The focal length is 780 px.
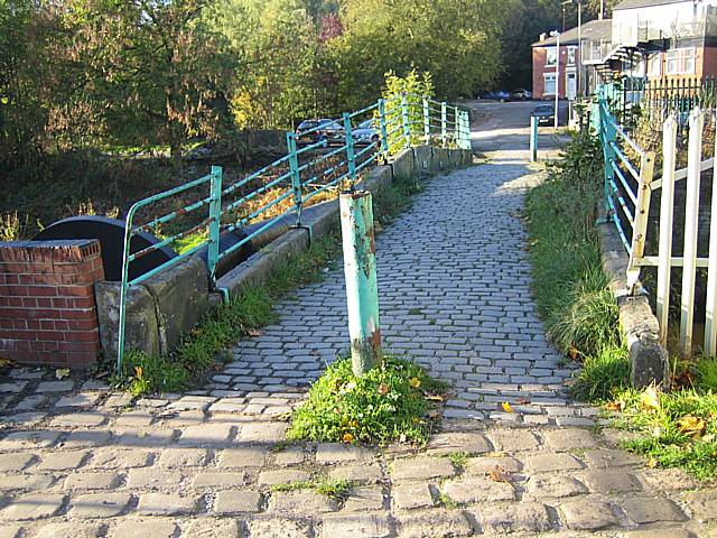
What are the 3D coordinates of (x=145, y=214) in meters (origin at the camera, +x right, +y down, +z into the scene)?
(-6.66, -1.70, 24.39)

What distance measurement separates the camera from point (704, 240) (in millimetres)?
9758

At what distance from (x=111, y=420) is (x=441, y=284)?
394 centimetres

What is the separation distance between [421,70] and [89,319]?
144ft

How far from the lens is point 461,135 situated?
21.6 metres

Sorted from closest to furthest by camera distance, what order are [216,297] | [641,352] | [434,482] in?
[434,482]
[641,352]
[216,297]

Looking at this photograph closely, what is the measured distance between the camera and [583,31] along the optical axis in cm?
6900

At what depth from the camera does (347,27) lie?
5222 centimetres

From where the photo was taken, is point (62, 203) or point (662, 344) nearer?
point (662, 344)

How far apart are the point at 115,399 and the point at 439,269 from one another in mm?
4270

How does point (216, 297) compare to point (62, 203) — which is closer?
point (216, 297)

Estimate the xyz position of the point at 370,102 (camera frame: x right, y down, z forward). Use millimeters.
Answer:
(690, -9753, 45812)

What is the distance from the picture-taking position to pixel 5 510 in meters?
3.46

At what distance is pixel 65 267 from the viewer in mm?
4969

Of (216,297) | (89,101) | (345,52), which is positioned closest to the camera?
(216,297)

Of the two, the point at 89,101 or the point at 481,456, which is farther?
the point at 89,101

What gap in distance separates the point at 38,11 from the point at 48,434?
27053 mm

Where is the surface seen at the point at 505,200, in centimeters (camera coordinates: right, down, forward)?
(233, -109, 1238)

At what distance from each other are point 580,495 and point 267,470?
4.82 ft

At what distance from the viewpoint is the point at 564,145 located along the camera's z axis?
1298 centimetres

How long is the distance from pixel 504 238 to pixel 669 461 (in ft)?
19.7

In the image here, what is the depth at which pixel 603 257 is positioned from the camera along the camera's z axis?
671 cm

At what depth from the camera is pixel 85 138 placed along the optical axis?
28.7 meters
